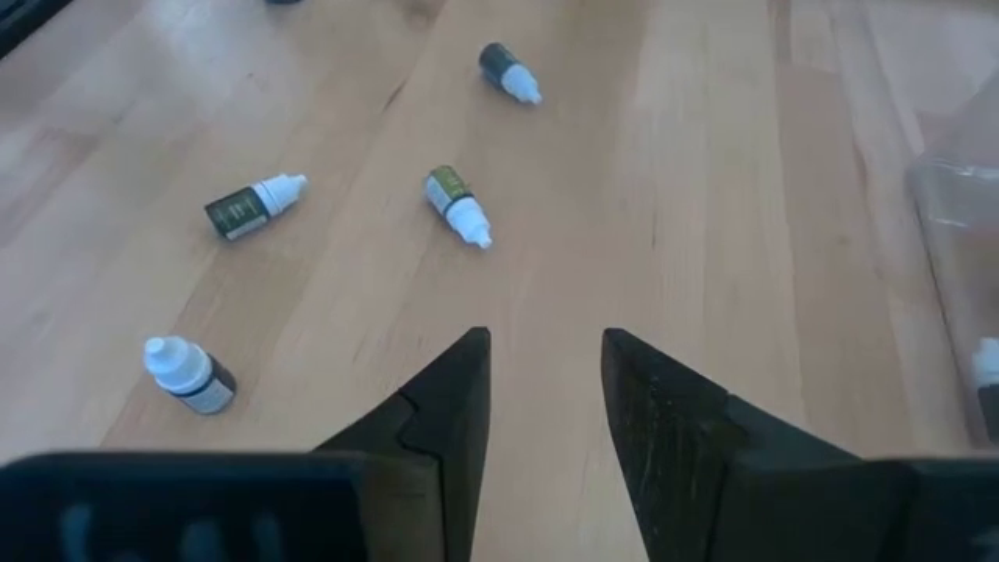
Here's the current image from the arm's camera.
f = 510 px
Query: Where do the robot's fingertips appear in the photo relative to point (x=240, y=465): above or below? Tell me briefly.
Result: In the photo, the robot's fingertips are above point (x=240, y=465).
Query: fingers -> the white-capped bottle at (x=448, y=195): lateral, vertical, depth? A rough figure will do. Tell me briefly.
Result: Estimate: 34 millimeters left, 8 millimeters up and 149 millimeters forward.
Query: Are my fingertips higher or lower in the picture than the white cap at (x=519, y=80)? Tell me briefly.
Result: The fingertips are lower in the picture.
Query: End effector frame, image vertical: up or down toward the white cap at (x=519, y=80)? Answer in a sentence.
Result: The answer is up.
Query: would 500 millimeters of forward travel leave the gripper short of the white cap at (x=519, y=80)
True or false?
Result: False
